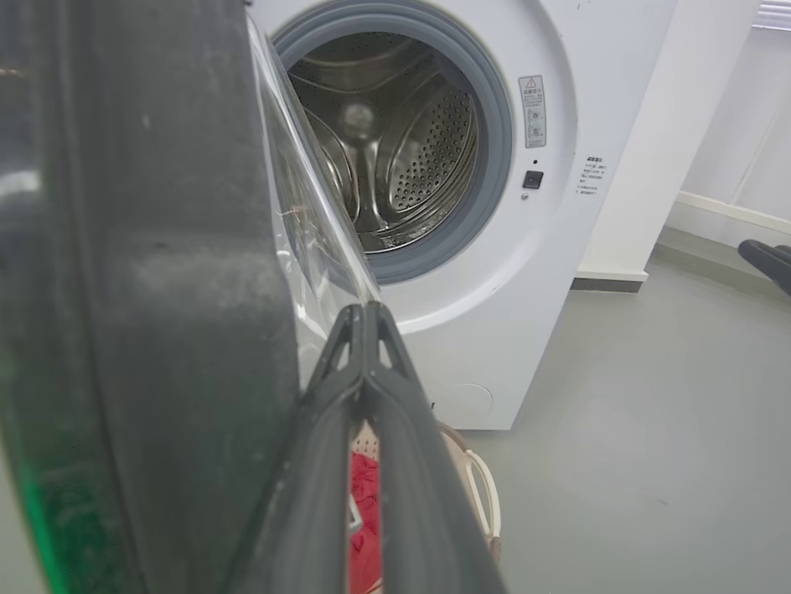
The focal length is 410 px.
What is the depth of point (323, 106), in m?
0.824
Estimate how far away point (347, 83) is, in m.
0.794
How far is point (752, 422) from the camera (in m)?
0.877
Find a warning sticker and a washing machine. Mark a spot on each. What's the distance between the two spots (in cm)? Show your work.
Warning sticker: pixel (530, 85), depth ~ 47.1 cm
Washing machine: pixel (471, 95), depth ~ 48.7 cm
Gap across the image ~ 6.6 cm
Depth gap = 48.7 - 47.1 = 1.6 cm
Straight-line distance = sqrt(gap across the image**2 + depth gap**2) = sqrt(6.6**2 + 1.6**2) = 6.8 cm
